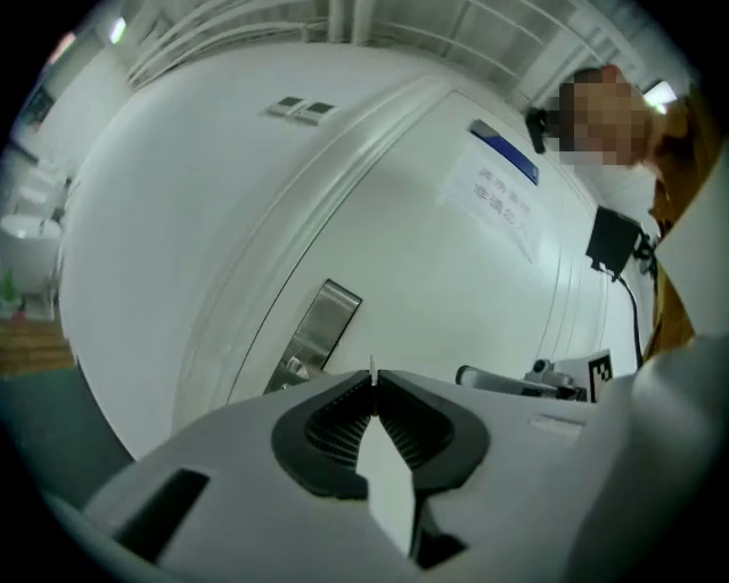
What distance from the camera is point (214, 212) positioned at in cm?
27.1

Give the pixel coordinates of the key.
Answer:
[371,369]

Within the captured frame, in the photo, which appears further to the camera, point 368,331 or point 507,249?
point 507,249

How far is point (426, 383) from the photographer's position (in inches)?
3.29

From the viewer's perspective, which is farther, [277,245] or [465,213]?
[465,213]

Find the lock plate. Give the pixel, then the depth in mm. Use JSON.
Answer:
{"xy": [321, 329], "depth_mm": 270}

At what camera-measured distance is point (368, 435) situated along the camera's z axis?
0.260m

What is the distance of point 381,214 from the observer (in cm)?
30.9

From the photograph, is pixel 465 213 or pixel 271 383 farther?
pixel 465 213

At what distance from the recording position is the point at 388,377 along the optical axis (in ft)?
0.307

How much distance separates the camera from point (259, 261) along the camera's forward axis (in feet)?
0.867

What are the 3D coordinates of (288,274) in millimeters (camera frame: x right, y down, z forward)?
(-134, -26, 281)

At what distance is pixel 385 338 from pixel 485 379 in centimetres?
17.2

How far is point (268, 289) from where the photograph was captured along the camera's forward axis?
0.271m

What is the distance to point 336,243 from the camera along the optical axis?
11.64 inches

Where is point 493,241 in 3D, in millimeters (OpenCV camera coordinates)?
(283, -107, 324)

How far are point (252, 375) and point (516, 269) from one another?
0.589 m

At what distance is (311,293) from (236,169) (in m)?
0.346

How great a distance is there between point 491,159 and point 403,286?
47.4 centimetres
